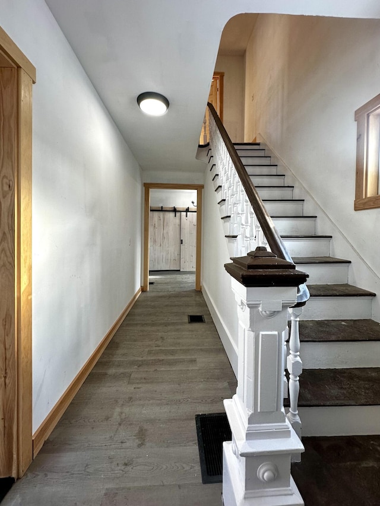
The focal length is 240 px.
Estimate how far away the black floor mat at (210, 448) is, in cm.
132.3
